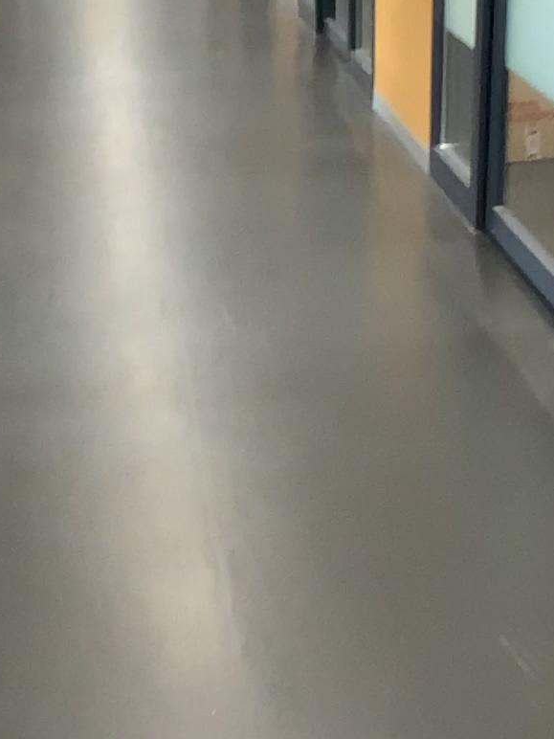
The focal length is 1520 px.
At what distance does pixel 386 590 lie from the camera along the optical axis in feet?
9.24

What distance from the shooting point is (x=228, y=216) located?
4867mm

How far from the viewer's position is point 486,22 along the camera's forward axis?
184 inches

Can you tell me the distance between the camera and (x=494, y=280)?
14.1 feet

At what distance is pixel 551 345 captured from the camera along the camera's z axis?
3899 millimetres

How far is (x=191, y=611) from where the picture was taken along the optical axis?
276 cm

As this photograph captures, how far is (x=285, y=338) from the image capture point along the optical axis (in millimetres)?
3958
